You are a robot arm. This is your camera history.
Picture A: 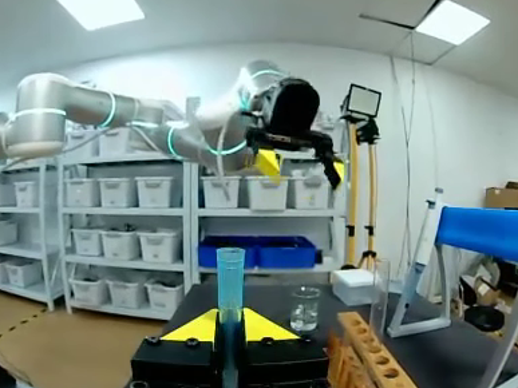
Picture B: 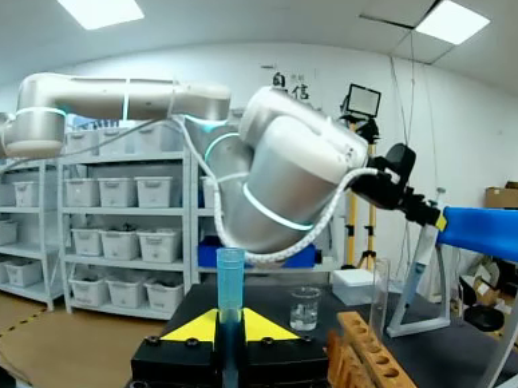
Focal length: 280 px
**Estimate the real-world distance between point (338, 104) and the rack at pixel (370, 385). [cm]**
266 cm

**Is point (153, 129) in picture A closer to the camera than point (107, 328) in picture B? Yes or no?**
yes

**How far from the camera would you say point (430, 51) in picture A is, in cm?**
238 cm

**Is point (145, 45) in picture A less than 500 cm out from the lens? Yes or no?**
yes

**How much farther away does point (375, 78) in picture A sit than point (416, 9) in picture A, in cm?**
85 cm

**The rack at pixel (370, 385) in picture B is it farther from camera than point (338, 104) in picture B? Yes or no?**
no

